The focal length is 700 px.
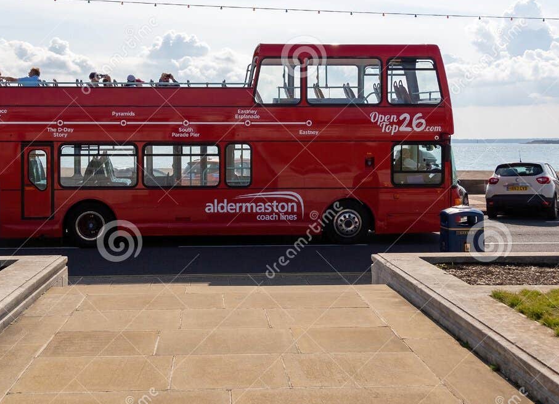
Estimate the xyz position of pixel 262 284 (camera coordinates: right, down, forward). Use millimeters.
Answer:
(-242, 1106, 9588)

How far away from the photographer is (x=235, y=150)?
13953 mm

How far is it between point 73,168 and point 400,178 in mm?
6501

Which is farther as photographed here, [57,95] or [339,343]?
[57,95]

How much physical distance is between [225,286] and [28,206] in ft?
19.7

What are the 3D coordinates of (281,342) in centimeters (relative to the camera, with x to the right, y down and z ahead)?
(1, 123, 626)

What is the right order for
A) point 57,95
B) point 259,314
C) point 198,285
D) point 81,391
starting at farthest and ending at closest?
point 57,95
point 198,285
point 259,314
point 81,391

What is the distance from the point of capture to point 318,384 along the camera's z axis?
202 inches

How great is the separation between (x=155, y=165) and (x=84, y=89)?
6.82ft

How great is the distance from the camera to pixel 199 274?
417 inches

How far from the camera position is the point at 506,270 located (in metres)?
8.84

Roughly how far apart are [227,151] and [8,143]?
4295 millimetres

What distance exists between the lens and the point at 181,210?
45.5ft

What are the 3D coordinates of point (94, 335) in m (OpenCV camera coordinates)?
(-1.69, 1.22, 6.37)

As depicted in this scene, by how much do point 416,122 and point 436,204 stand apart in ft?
5.55

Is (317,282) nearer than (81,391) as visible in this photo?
No

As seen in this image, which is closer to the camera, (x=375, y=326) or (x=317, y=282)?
(x=375, y=326)

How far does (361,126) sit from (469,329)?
8.29 metres

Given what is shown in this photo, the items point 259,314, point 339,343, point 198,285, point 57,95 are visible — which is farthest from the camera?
point 57,95

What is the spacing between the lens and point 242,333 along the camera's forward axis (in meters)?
6.56

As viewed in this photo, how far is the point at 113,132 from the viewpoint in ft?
44.6

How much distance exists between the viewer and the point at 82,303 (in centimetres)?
770

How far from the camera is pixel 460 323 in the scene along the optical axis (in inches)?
252
